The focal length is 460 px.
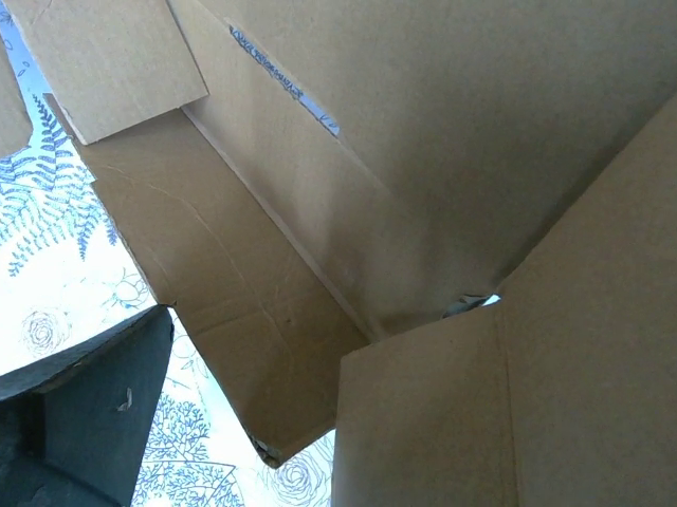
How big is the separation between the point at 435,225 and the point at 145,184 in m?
0.12

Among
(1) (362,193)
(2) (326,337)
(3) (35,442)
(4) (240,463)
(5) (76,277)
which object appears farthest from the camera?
(5) (76,277)

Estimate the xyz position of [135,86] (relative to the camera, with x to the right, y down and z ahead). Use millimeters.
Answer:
(-82, -68, 179)

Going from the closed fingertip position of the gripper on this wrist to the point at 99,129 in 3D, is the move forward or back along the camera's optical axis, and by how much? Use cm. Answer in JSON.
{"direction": "forward", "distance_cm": 2.7}

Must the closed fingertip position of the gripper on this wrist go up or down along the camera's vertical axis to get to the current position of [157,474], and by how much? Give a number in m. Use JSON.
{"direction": "down", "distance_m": 0.085}

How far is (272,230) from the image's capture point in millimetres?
183

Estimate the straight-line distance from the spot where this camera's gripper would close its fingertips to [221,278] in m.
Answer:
0.04

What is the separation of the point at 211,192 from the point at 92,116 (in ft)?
0.18

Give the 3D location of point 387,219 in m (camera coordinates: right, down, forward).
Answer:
(0.014, -0.010, 0.136)

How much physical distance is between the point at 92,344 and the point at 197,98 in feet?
0.39

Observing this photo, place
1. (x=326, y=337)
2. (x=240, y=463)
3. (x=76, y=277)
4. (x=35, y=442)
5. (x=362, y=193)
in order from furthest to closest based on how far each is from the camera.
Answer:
(x=76, y=277) → (x=240, y=463) → (x=326, y=337) → (x=362, y=193) → (x=35, y=442)

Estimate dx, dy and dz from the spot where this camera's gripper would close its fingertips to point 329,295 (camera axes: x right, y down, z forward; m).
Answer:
(0.009, -0.004, 0.025)

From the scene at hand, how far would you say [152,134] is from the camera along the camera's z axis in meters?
0.19

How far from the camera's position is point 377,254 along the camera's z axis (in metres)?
0.15

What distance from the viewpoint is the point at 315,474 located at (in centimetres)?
19.7

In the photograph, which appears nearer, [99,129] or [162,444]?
[99,129]

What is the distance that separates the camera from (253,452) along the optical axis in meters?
0.20

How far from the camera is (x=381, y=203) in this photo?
13.6cm

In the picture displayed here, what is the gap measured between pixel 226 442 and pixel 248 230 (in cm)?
10.0

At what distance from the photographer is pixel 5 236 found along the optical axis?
0.23 m

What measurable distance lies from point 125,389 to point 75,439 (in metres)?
0.02

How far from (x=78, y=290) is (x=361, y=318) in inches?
5.94

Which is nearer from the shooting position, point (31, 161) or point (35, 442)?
point (35, 442)

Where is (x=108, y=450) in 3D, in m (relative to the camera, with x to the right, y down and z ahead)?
(-0.052, 0.044, 0.098)

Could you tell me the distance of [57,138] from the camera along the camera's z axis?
23.1 centimetres

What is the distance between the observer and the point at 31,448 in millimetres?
70

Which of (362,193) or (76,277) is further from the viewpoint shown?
(76,277)
